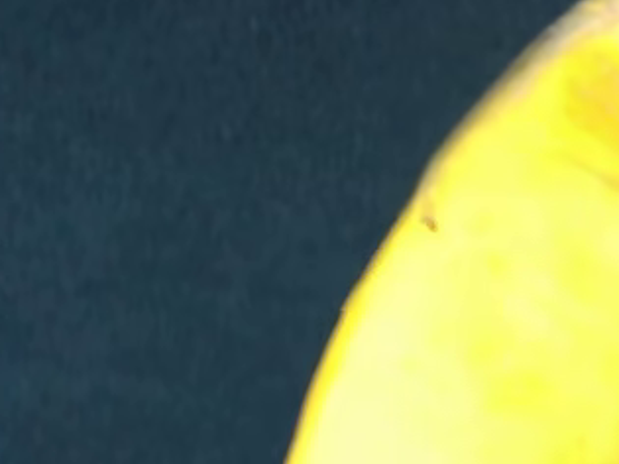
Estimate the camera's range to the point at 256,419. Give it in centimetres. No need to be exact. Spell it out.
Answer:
eighteen centimetres
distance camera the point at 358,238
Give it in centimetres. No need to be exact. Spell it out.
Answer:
eighteen centimetres
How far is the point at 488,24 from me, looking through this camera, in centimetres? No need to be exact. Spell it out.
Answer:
eighteen centimetres
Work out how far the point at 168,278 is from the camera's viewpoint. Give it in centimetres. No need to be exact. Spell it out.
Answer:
eighteen centimetres
